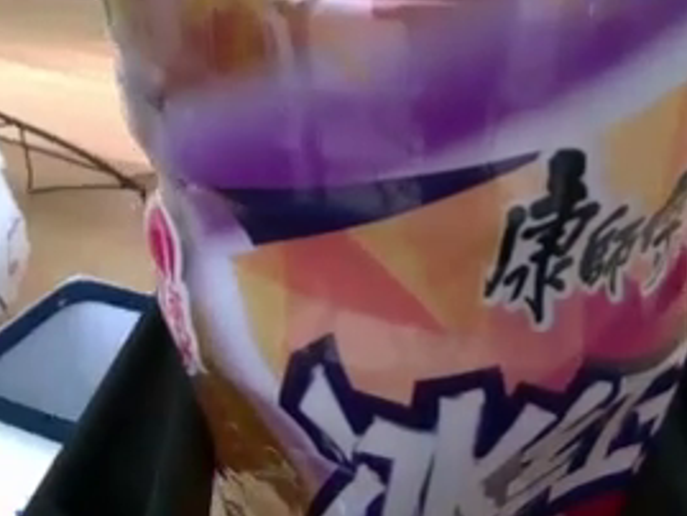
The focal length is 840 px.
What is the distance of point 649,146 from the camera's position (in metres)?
0.07

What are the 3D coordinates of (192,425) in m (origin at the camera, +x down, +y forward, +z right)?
(0.019, 0.094, -0.017)

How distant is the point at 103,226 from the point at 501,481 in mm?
576

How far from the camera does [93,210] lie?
647mm

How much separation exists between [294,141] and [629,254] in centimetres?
3.1

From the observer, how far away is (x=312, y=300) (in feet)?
0.24

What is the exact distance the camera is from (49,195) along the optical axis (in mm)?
681

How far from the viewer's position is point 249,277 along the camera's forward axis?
7.4 cm

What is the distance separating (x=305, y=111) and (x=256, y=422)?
3.4 cm

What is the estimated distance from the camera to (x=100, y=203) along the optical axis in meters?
0.66

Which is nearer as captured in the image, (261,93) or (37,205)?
(261,93)

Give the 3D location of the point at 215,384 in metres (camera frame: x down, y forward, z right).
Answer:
(0.013, 0.085, -0.013)

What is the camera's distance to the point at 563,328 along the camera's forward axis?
0.242 feet

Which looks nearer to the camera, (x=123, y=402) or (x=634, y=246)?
(x=634, y=246)

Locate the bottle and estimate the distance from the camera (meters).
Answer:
[415, 226], 0.068 meters

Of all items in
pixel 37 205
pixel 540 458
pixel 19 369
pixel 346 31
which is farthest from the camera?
pixel 37 205

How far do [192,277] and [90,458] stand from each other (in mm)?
24

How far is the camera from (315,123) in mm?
64
